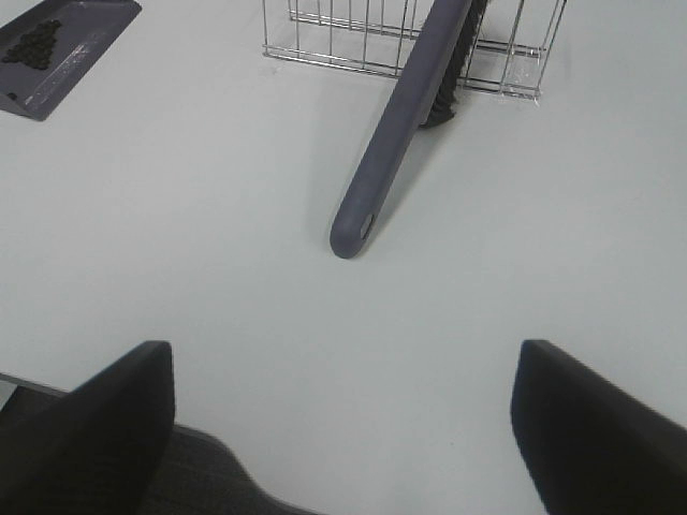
1. Give me the direct distance from the surface at (642, 61) to the dustpan located at (81, 47). In inches, please.
roughly 24.2 inches
2. What's the range from the camera to the dustpan located at (81, 47)? In inches, please.
roughly 23.1 inches
3. Is the brush handle located at (391, 150) nearer to the point the photo was taken from than the surface at (339, 433)?
no
4. what is distance of the surface at (642, 61) to the camera
In inches, please.
roughly 23.7 inches
5. Is it the case that the surface at (131, 381) lies farther from the camera than the surface at (46, 120)?
no
